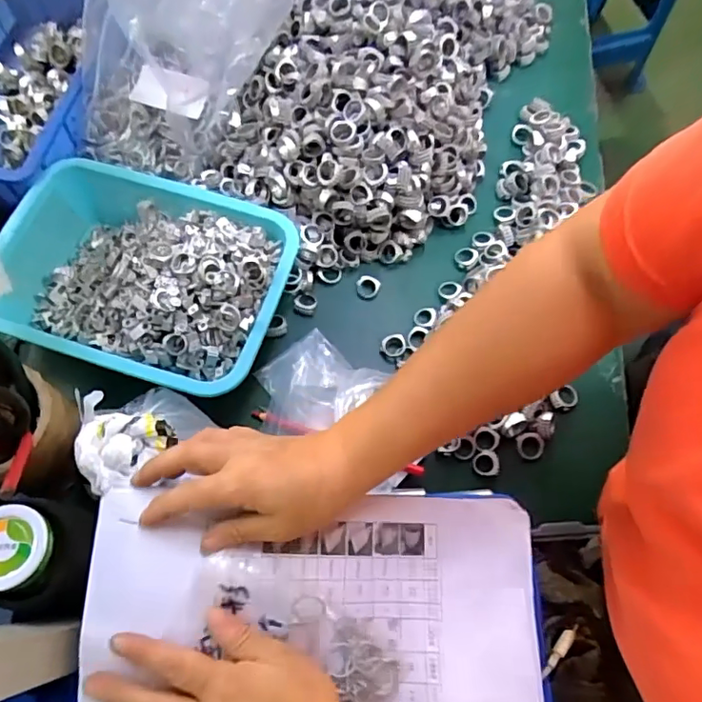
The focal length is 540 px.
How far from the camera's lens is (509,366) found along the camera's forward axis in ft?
1.061

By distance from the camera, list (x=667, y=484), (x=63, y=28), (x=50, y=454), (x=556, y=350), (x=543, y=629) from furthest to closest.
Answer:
(x=63, y=28)
(x=50, y=454)
(x=543, y=629)
(x=556, y=350)
(x=667, y=484)

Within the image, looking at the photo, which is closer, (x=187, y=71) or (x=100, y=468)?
(x=100, y=468)

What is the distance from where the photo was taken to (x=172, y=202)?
53.4cm

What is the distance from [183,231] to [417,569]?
1.197 ft

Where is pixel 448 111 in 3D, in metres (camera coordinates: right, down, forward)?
(0.095, -0.238, 0.563)

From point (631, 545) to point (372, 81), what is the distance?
0.446 meters

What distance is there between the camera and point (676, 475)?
251 mm

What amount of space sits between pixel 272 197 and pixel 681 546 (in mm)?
448

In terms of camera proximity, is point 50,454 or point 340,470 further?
point 50,454

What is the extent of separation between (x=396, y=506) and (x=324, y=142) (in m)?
0.350

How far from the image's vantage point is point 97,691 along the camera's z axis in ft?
1.010

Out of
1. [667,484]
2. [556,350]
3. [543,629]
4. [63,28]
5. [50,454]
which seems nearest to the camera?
[667,484]

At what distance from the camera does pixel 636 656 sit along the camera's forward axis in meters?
0.258

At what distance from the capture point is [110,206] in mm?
561

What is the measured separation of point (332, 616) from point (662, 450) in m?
0.228

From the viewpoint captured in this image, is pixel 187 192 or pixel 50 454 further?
pixel 187 192

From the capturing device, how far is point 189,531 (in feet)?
1.155

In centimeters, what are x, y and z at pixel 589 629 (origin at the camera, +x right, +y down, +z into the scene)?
(17.2, 20.2, 38.5)

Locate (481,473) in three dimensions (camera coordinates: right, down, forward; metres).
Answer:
(0.117, 0.112, 0.485)

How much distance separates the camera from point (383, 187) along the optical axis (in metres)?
0.533

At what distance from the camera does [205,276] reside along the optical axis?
47.2 centimetres

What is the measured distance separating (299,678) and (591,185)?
0.562 meters
